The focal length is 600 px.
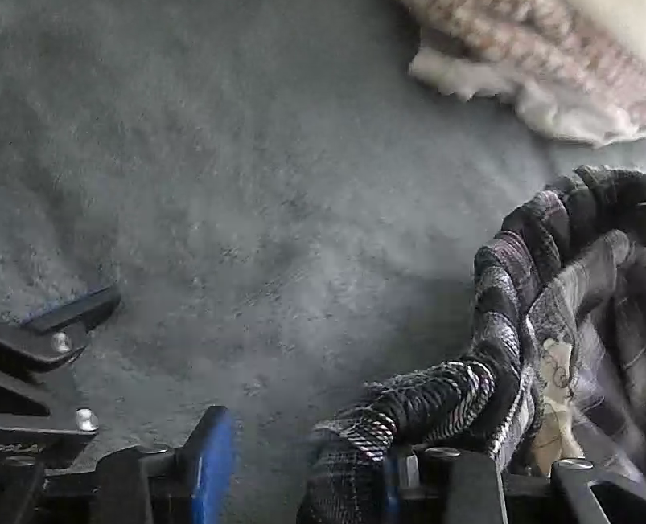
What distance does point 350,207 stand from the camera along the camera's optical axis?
288mm

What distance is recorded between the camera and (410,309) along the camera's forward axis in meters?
0.275

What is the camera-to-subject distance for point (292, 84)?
12.12 inches

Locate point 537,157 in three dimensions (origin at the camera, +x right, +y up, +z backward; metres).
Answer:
(0.142, 0.071, -0.384)

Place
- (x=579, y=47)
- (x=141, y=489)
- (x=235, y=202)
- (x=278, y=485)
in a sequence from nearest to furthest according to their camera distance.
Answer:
(x=141, y=489)
(x=278, y=485)
(x=235, y=202)
(x=579, y=47)

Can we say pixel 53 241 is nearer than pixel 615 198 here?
Yes

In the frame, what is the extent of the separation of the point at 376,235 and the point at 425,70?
12.7 cm

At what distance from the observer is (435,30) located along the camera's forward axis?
1.159ft

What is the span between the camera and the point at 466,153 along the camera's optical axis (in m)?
0.348

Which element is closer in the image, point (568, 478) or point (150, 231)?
point (568, 478)

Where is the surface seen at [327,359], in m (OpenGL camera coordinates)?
(0.002, -0.039, -0.244)

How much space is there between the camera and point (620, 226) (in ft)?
0.934

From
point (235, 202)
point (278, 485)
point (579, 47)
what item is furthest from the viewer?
point (579, 47)

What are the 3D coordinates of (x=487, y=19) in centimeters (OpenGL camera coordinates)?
(9.7, 14.3, -33.2)

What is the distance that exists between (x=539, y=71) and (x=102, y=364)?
12.01 inches

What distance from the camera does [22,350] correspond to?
0.155 m

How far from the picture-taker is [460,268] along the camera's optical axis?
11.89 inches

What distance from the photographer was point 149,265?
230 mm

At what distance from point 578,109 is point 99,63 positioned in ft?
1.011

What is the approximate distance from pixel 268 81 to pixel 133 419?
0.597 feet

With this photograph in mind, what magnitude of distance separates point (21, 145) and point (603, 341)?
294 mm

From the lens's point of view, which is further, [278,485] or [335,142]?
[335,142]

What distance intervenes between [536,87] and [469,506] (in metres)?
0.340
